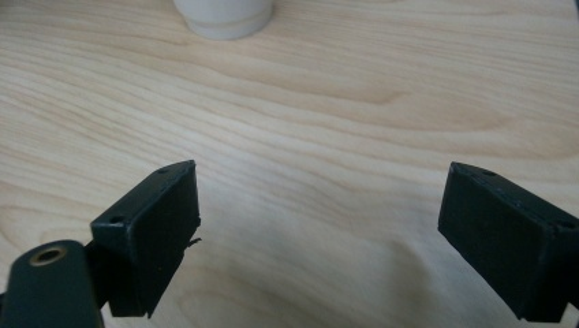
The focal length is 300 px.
The estimated depth of point (352, 45) from the camera is seven inches.
Measured from the camera, the single cup near (221, 15) is seven inches away.
Point (145, 58) lies at roughly seven inches from the camera.
Of point (454, 220) and point (167, 84), the shallower in depth is point (454, 220).
